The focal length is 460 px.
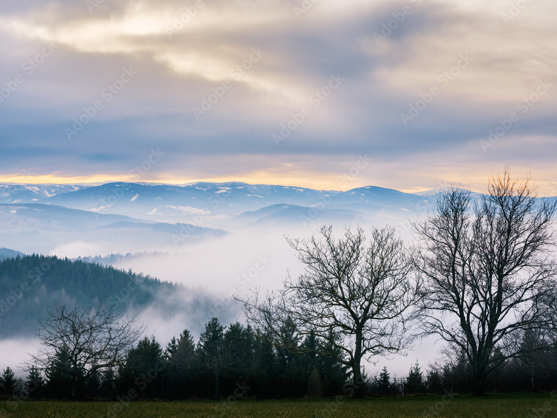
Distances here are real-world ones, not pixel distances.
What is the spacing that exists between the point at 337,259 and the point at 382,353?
634cm

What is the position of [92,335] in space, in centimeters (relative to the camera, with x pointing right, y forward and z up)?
(-1126, 2765, -768)

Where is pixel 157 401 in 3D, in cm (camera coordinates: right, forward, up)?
(-662, 2499, -1049)

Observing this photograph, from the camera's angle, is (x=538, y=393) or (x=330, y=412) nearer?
(x=330, y=412)

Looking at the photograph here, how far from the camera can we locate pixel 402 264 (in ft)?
95.3

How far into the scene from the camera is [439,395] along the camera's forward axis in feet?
92.1

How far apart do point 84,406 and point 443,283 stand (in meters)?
20.7

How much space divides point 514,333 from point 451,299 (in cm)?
2095

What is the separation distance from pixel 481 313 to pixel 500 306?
1.49 m

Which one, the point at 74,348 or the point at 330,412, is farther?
the point at 74,348

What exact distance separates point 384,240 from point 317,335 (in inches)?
289

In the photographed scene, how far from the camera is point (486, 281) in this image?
93.6 feet

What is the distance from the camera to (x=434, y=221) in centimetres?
2988

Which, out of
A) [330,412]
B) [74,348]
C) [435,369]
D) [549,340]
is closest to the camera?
[330,412]

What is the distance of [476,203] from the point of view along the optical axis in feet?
99.0

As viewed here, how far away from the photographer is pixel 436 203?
33.5 metres

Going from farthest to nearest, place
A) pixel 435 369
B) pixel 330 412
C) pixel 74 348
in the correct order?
pixel 435 369 > pixel 74 348 > pixel 330 412

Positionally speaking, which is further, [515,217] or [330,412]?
[515,217]

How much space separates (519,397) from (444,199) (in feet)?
39.7

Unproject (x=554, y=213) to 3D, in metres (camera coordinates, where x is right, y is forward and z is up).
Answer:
(17.42, 29.63, -0.26)

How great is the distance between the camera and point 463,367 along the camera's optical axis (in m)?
39.5

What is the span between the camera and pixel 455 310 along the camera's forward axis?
94.5 feet

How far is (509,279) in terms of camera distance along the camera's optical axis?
1132 inches
